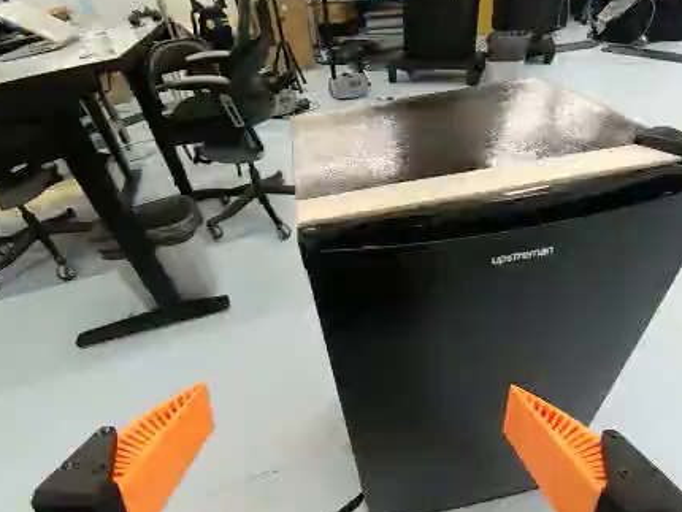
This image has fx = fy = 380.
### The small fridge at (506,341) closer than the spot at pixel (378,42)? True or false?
True

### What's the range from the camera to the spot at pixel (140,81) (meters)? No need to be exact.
The camera is 1.97 m from the spot at pixel (140,81).

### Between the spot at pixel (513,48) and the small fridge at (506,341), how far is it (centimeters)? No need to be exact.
Around 389 cm, point to point.

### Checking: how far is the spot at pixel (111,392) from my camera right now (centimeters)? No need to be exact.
It's 124 cm away.

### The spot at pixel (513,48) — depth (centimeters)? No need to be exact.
357 cm, roughly.

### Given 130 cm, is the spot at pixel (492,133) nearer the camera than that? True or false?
True

